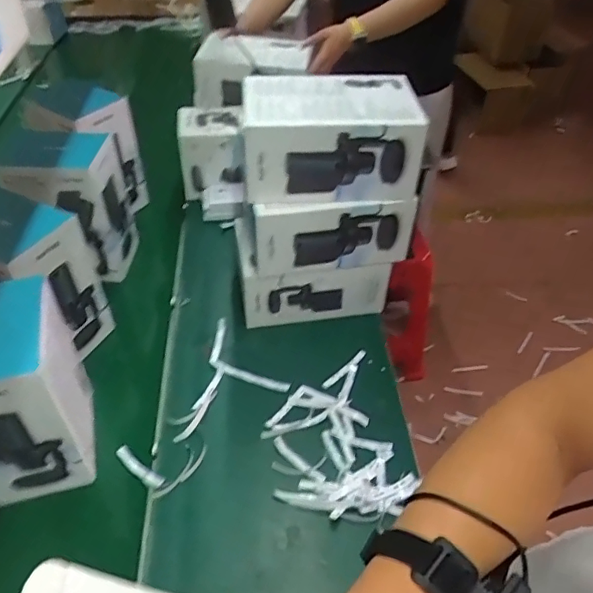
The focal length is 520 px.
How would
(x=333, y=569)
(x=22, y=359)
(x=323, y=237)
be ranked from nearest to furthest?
(x=22, y=359)
(x=333, y=569)
(x=323, y=237)

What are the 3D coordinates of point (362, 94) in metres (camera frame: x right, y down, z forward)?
(0.089, -0.272, 0.707)

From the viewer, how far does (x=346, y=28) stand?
3.399 ft

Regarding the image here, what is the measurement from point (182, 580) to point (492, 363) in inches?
56.81

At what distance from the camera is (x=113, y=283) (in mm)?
956

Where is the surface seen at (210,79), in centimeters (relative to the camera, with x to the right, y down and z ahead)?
(-17.4, -44.0, 106.6)

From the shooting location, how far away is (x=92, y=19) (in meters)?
1.771

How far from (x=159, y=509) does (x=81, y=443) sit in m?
0.126

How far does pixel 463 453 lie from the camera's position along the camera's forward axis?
0.391m

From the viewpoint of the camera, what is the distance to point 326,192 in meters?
0.720

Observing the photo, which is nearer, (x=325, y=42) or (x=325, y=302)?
(x=325, y=302)

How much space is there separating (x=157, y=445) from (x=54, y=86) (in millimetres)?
1453

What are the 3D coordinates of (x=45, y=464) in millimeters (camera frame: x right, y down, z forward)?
(-301, 202, 629)

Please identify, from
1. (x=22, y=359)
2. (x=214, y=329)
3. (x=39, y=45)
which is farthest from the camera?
(x=39, y=45)

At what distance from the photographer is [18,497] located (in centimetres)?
64.7

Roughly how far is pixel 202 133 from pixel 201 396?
20.43 inches

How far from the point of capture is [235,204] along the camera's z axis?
41.51 inches

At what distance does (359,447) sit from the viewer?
71.8cm

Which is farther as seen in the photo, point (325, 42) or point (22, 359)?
point (325, 42)

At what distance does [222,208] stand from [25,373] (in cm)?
62.0

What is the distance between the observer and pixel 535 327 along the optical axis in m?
1.843

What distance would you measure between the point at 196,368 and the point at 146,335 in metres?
0.258

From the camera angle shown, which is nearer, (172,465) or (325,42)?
(172,465)
